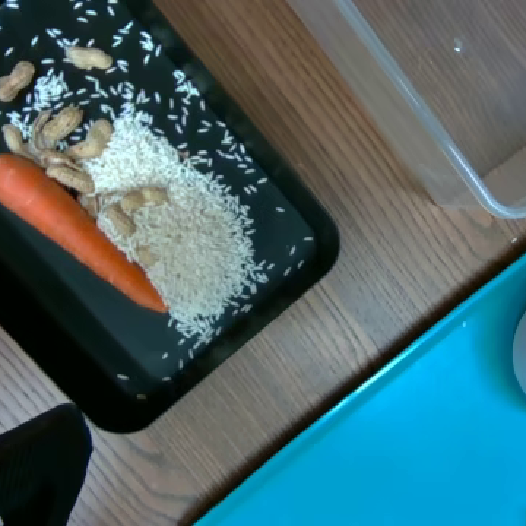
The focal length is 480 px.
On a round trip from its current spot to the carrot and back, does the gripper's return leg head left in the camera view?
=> No.
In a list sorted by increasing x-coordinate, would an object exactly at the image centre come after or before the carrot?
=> After.
